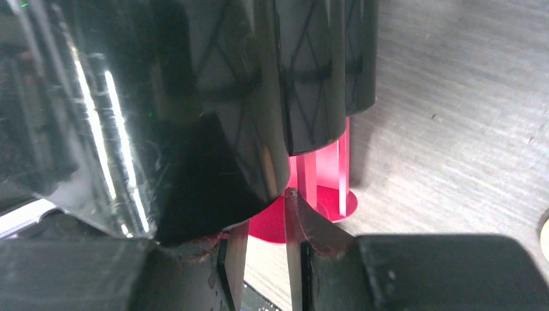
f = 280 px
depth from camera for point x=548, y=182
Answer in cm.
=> It's roughly 17.0 cm from the lens.
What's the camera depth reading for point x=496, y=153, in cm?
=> I'd estimate 17.8 cm.
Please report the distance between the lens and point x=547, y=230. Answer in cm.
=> That's 17.3 cm.
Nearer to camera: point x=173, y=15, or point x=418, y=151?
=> Closer: point x=173, y=15
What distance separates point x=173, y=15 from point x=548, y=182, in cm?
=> Roughly 22.4 cm in a straight line.
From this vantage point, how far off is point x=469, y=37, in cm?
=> Estimated at 16.3 cm.
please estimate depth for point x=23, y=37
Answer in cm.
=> 6.5 cm, roughly.
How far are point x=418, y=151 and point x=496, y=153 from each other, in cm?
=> The distance is about 4.5 cm.
